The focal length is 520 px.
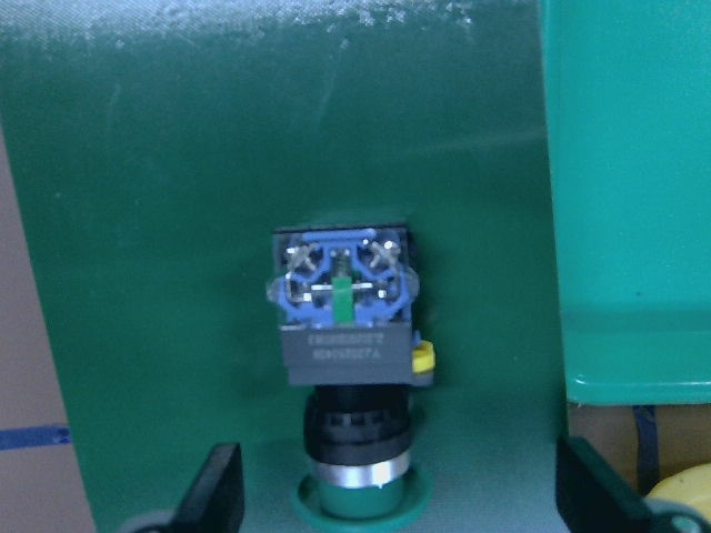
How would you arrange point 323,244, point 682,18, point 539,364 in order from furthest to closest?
1. point 682,18
2. point 539,364
3. point 323,244

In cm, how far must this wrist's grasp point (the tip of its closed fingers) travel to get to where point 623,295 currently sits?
12.0

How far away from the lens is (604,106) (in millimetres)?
201

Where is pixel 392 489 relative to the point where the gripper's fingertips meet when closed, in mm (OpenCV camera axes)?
(-2, 3, -20)

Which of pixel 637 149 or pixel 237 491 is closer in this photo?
pixel 237 491

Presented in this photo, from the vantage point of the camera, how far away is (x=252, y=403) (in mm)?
154

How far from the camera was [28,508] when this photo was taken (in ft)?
0.796

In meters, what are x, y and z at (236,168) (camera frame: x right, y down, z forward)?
(-0.034, -0.027, 0.143)

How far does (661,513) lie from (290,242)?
0.102 metres

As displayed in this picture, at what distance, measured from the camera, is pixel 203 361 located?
0.501 ft

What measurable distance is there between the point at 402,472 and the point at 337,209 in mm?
74

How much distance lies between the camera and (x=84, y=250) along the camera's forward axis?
0.148 m

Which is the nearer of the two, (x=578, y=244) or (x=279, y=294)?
(x=279, y=294)

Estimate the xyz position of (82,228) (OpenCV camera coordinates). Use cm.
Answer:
(-7.8, -1.1, 14.7)

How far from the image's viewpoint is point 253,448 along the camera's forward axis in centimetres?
15.6

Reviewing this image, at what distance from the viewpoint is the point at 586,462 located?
0.127 meters

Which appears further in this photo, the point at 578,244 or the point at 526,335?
the point at 578,244

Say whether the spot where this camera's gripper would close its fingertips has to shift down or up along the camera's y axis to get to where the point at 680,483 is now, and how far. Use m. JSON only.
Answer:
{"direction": "down", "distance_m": 0.024}

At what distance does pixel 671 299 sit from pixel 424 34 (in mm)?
154

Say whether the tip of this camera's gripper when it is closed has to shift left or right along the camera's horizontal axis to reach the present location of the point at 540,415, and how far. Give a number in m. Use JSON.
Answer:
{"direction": "right", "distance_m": 0.042}

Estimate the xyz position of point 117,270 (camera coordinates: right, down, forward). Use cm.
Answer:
(-6.9, 0.1, 14.9)

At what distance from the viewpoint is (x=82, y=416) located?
0.513ft

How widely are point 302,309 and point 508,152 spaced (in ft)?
0.230

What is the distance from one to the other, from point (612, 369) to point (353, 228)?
130 millimetres

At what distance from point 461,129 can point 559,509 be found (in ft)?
0.357

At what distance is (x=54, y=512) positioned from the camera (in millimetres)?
242

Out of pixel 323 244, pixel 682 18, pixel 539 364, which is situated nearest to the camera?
pixel 323 244
